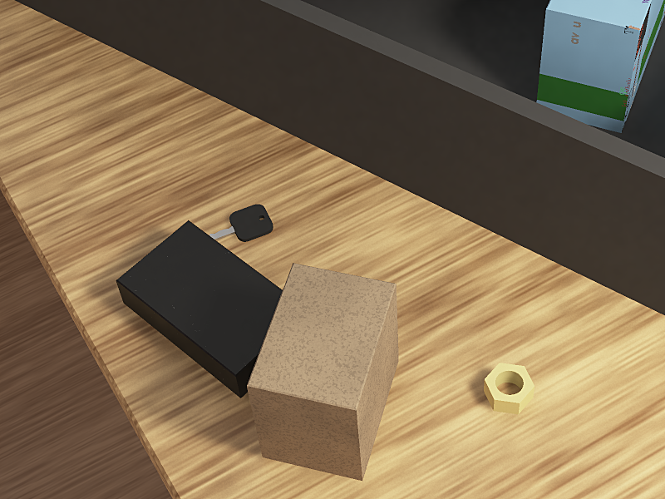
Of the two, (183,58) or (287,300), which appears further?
(183,58)

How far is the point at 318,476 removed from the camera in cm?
73.4

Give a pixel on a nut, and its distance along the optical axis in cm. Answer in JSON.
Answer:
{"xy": [512, 377], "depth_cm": 75.8}

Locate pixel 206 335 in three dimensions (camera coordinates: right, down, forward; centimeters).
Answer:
(-7.6, 5.2, 76.5)

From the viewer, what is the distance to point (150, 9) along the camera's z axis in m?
0.888

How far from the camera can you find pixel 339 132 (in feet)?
2.810

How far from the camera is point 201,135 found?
89.9 centimetres

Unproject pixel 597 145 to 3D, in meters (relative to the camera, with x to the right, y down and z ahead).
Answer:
(0.149, -0.058, 0.714)

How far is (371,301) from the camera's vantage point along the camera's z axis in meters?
0.704

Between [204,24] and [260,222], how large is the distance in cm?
14.1

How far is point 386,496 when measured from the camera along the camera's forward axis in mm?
724

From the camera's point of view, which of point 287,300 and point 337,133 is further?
point 337,133

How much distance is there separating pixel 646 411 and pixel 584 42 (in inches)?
9.54

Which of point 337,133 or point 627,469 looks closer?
point 627,469

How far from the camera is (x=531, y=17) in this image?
37.28 inches

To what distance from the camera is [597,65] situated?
2.731 feet

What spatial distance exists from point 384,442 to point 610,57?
292 millimetres

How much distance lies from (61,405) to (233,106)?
92.1 centimetres
